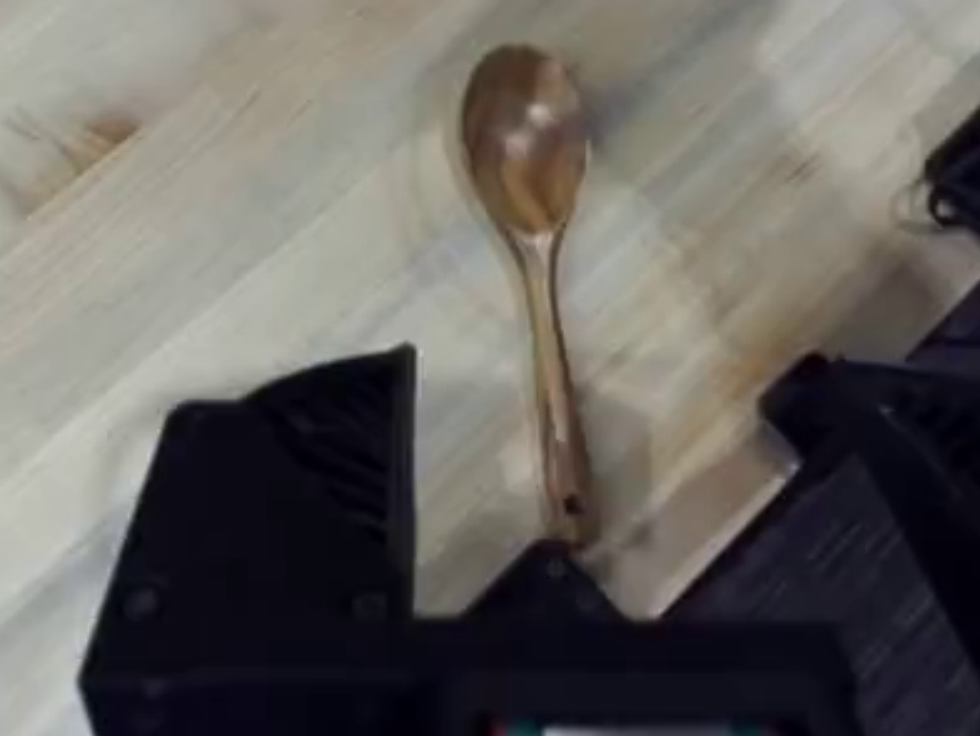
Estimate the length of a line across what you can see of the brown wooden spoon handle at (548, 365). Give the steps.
Real size ≈ 15.2 cm
Endpoints: (531, 244), (575, 545)
Size in pixels = sqrt((575 - 531)^2 + (545 - 244)^2) = 304 px
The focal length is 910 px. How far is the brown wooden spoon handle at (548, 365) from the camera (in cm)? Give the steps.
Depth = focal length * real size / size in pixels = 910 * 15.2 / 304 = 45.5 cm
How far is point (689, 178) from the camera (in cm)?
49.6
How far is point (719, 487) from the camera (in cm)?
47.4
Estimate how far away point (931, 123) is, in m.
0.520
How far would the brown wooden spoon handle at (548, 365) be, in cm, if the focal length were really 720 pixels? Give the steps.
Depth = focal length * real size / size in pixels = 720 * 15.2 / 304 = 36.0 cm
